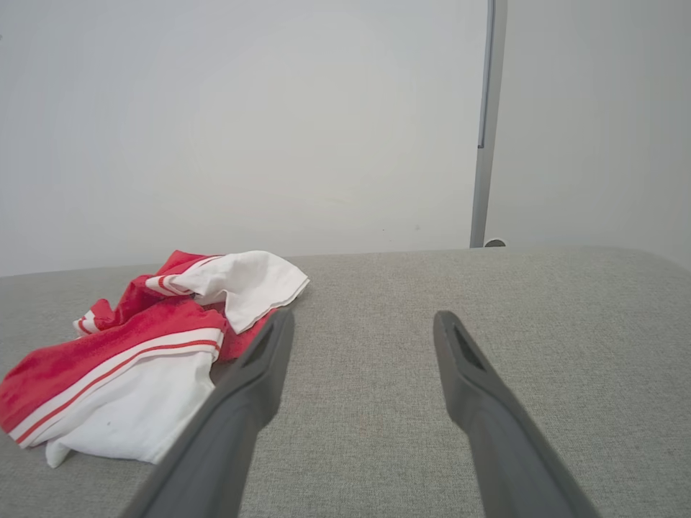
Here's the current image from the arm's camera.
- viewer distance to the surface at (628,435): 0.22 m
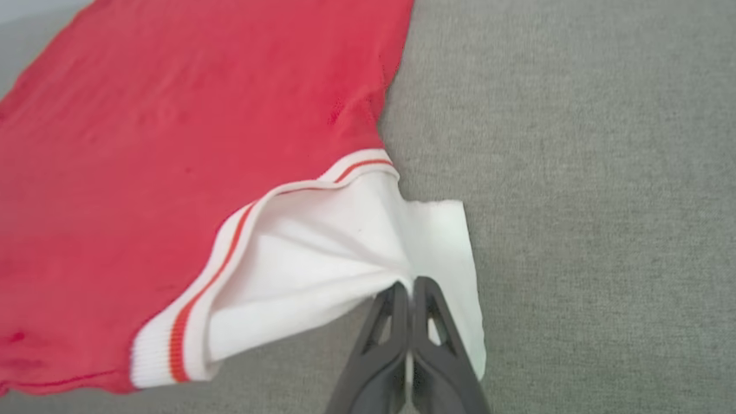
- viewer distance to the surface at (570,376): 0.18 m
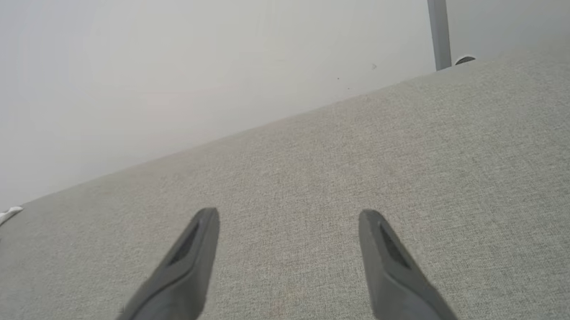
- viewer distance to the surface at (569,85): 0.31 m
